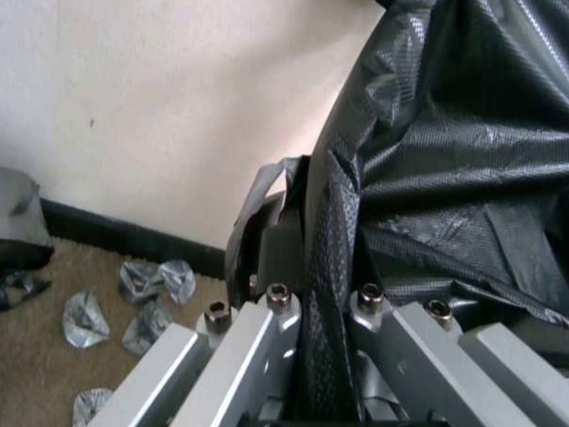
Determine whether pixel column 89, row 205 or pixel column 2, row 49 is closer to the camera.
pixel column 2, row 49
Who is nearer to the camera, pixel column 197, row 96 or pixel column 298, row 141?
pixel column 197, row 96
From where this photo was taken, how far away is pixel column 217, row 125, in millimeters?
355 mm
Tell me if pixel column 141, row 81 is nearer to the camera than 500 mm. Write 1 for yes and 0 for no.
1
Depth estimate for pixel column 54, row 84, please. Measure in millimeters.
302 mm
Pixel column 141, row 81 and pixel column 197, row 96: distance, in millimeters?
57 mm
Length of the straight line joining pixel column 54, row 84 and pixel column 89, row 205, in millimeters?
138 mm
